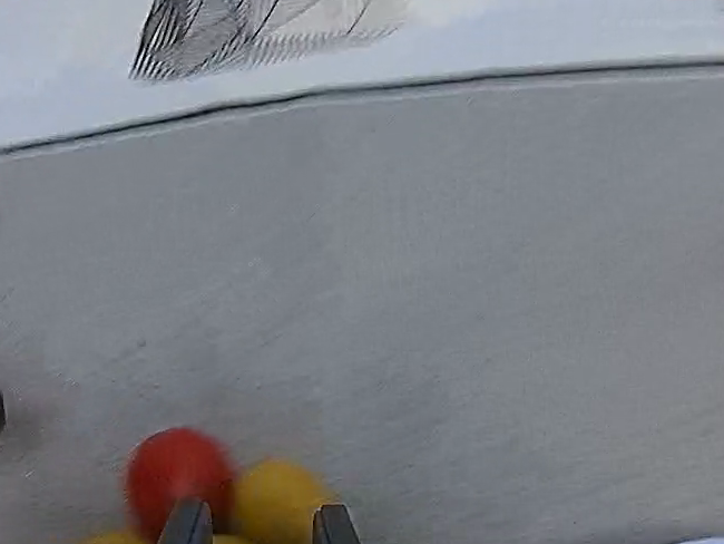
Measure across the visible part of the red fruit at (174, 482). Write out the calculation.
Physical span ≈ 3.0 cm
Opposite edges: (126, 491), (233, 473)
Apparent span = √((233 − 126)² + (491 − 473)²) = 109 px
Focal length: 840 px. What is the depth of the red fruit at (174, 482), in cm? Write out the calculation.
Depth = focal length × physical span ÷ apparent span = 840 × 3.0 ÷ 109 = 23.1 cm
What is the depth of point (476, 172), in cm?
27.2
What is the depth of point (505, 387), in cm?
23.0
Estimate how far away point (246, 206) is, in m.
0.289
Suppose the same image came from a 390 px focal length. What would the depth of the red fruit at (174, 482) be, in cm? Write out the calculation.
Depth = focal length × physical span ÷ apparent span = 390 × 3.0 ÷ 109 = 10.7 cm
